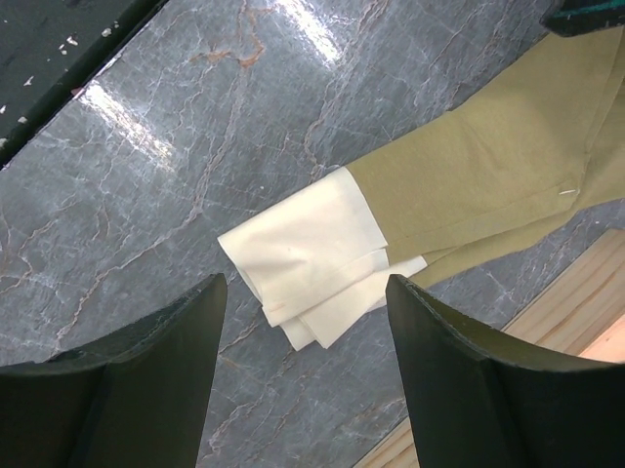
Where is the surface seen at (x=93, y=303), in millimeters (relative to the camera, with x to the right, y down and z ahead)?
(-113, 36, 197)

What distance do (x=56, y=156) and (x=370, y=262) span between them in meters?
0.16

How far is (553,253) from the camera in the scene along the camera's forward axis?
244mm

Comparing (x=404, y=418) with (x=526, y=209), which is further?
(x=404, y=418)

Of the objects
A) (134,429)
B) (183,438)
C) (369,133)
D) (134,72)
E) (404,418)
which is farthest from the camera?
(404,418)

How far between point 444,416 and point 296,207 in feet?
0.40

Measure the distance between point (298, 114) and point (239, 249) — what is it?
73 mm

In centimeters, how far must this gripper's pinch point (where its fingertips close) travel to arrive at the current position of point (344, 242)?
5.7

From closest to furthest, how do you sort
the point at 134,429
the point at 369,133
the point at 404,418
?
1. the point at 134,429
2. the point at 369,133
3. the point at 404,418

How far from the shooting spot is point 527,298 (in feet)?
0.82

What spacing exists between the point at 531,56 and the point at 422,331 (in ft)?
0.56

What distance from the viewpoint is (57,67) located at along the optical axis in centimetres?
16.4

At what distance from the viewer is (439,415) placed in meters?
0.09

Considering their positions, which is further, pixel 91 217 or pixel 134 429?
pixel 91 217

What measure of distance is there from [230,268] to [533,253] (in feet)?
0.62

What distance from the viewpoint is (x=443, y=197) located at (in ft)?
0.66

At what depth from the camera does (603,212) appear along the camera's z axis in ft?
0.80

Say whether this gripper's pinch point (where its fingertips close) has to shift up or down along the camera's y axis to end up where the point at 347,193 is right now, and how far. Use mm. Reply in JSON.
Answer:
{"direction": "up", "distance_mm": 41}

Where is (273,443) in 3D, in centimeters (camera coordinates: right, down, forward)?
(-2.4, 13.4, 24.5)

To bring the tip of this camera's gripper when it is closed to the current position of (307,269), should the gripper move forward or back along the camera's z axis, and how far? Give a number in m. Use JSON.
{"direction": "forward", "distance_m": 0.051}

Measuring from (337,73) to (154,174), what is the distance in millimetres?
102

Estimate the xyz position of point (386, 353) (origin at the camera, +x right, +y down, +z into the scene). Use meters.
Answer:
(0.048, 0.075, 0.241)

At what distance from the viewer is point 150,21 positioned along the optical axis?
167mm

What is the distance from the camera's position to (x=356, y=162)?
193mm

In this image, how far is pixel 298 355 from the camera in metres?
0.23

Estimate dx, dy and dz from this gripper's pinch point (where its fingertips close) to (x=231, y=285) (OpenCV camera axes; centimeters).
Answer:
(-4.1, 0.7, 6.0)

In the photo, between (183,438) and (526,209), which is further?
(526,209)
